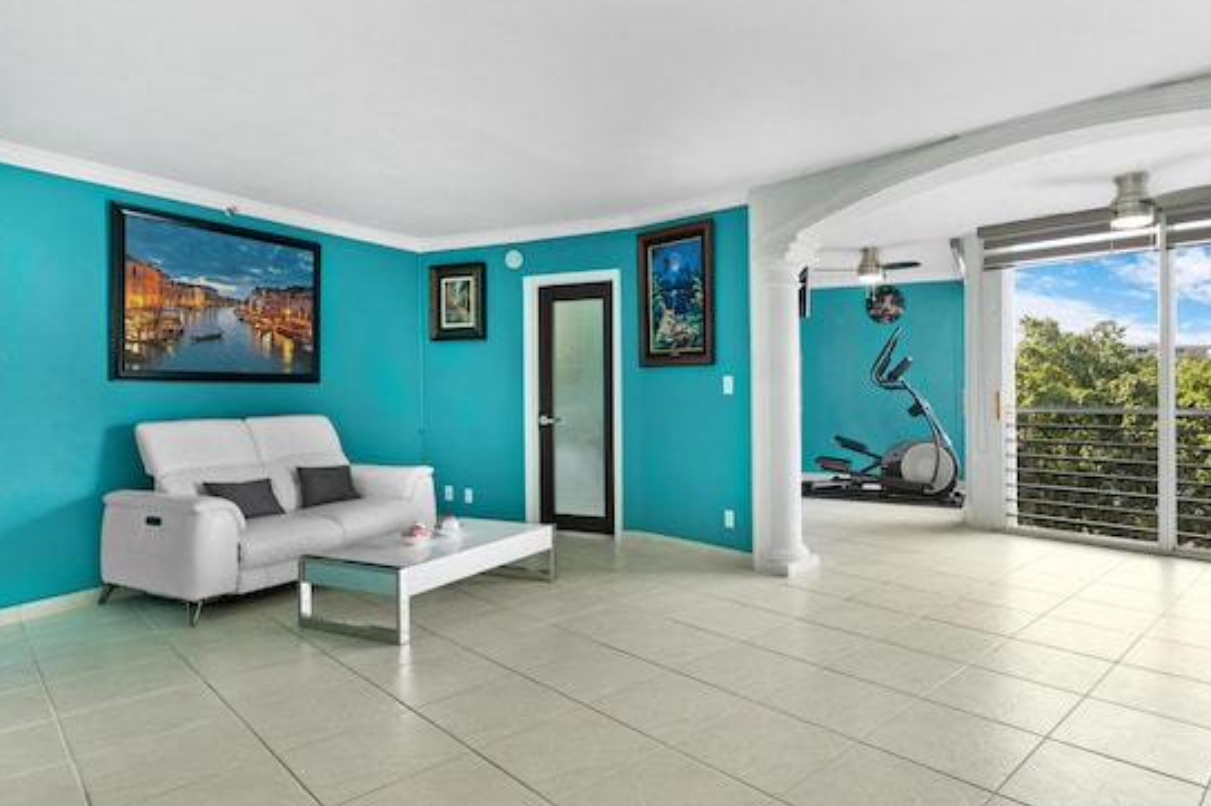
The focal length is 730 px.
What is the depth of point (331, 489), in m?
4.70
